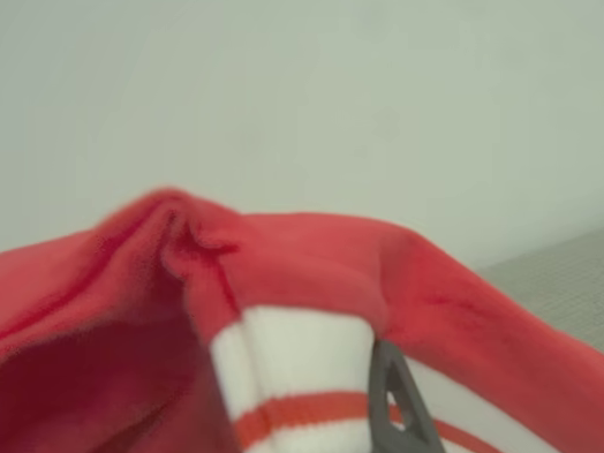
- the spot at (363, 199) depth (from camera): 44.8 centimeters
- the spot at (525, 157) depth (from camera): 47.7 centimeters
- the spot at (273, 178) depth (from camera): 42.2 centimeters
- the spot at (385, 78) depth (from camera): 41.9 centimeters
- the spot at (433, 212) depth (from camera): 47.0 centimeters
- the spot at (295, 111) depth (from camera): 40.9 centimeters
